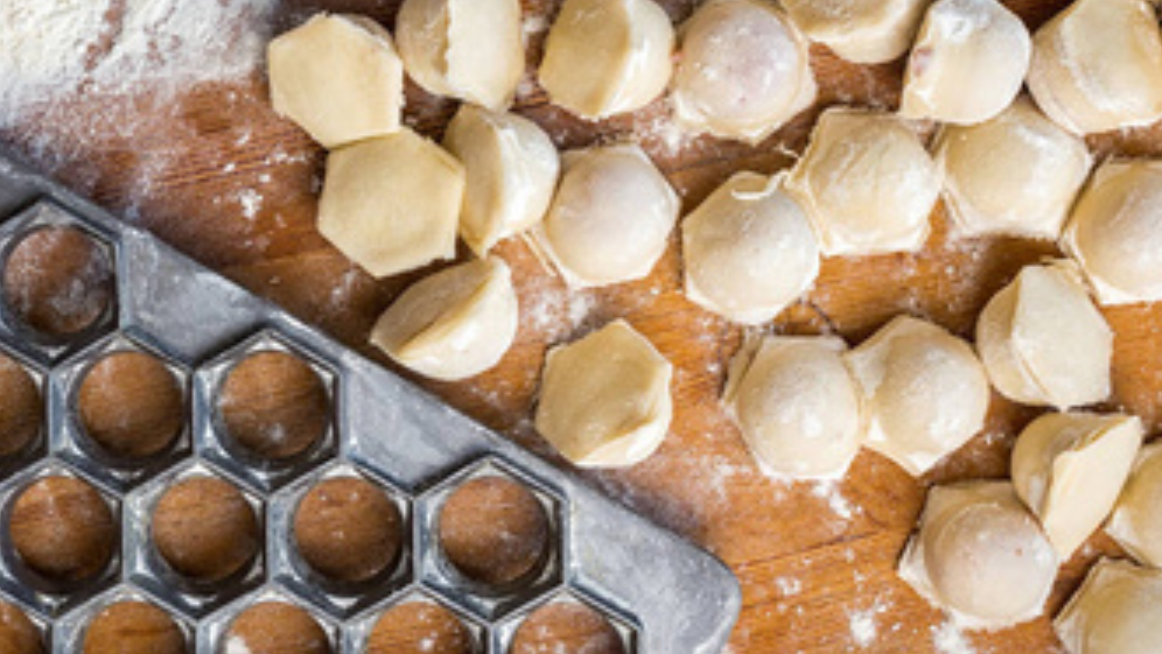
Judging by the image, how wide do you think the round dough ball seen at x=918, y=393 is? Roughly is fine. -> 3 centimeters.
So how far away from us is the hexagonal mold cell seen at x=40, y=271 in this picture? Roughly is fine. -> 54 centimeters.
